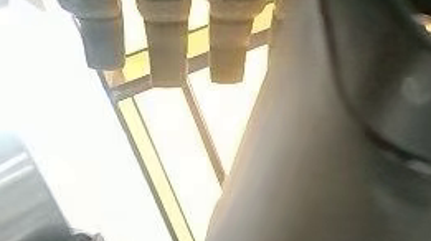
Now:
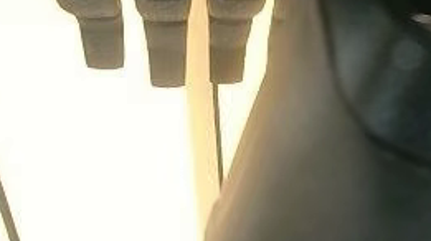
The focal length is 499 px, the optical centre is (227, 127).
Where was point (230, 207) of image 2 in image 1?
on the gripper
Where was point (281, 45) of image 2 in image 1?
on the gripper
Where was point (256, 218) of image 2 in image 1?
on the gripper
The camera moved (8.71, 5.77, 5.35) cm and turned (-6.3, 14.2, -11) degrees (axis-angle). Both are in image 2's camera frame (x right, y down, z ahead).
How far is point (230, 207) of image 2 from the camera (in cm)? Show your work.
Match in image 1: it moves with the camera, so can't triangulate
Estimated depth ≈ 7.0 cm
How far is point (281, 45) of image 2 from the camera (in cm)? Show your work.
Match in image 1: it moves with the camera, so can't triangulate
Estimated depth ≈ 6.0 cm
